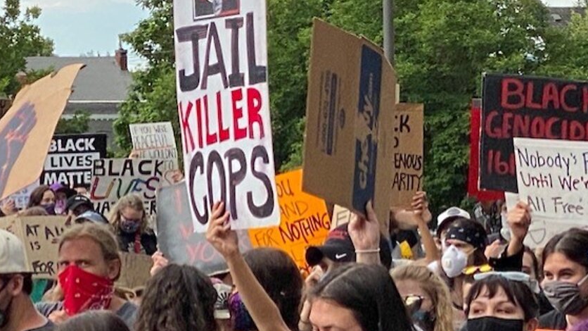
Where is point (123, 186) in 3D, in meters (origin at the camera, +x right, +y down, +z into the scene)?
(-1.44, 0.18, 14.13)

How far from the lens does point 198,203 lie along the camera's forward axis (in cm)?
631

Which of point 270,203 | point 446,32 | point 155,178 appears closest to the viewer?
point 270,203

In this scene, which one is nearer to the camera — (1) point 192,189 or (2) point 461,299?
(1) point 192,189

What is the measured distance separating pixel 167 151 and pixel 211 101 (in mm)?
11228

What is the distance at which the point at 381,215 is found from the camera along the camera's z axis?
6.51 meters

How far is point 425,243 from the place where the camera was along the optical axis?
897 cm

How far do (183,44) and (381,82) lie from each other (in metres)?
0.87

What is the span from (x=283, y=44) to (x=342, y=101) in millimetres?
42976

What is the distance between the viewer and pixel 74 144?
51.7 feet

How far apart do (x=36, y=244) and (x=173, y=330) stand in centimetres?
272

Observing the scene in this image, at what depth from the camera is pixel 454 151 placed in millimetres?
44989

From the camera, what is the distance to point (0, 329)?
6.17 m

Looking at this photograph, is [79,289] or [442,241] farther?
[442,241]

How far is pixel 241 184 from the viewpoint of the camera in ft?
20.2

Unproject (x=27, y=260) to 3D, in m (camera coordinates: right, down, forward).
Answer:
(-1.03, 0.37, 6.44)

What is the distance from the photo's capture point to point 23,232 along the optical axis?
8.49 meters

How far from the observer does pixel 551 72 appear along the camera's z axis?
4904 cm

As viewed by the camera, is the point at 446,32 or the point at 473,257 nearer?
the point at 473,257

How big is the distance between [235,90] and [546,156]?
3.21 meters

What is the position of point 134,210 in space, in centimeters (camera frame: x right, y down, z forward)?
(-103, 29, 1082)

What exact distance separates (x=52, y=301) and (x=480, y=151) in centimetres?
310

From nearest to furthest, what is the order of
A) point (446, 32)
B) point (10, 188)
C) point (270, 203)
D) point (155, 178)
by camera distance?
point (270, 203) → point (10, 188) → point (155, 178) → point (446, 32)
